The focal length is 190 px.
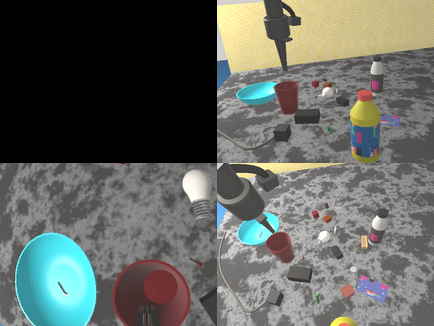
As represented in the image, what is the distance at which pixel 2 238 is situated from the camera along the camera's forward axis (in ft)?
1.355

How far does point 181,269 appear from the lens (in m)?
0.263

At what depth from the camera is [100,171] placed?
326 millimetres

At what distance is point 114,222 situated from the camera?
0.308 metres

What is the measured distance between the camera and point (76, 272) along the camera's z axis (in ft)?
1.060

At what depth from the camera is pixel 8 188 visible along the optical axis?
421mm

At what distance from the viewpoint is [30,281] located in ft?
1.119

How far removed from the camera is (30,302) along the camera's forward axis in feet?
1.084

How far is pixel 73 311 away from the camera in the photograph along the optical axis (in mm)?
317
